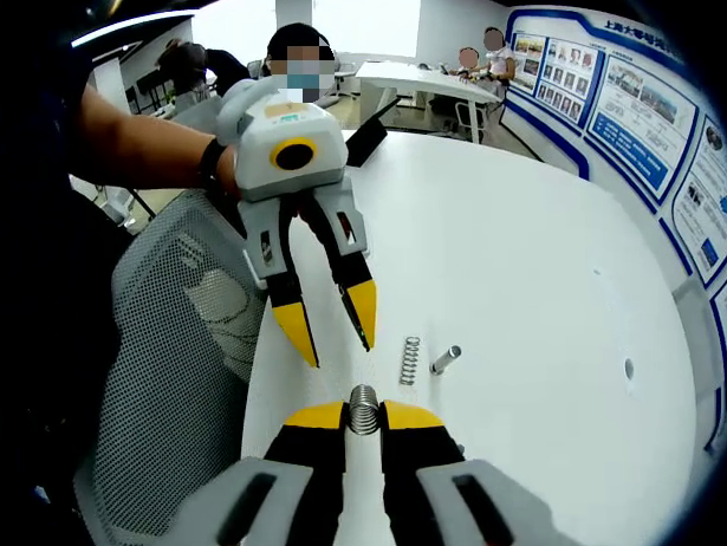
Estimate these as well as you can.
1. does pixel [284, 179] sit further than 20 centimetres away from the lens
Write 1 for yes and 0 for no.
0
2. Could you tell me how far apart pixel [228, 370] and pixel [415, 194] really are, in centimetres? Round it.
41 centimetres
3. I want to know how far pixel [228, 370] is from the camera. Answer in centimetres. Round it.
25 centimetres
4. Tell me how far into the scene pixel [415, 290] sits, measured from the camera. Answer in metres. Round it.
0.31 metres
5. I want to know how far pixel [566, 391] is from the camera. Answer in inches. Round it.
9 inches
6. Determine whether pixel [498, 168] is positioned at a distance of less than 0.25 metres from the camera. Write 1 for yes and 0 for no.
0
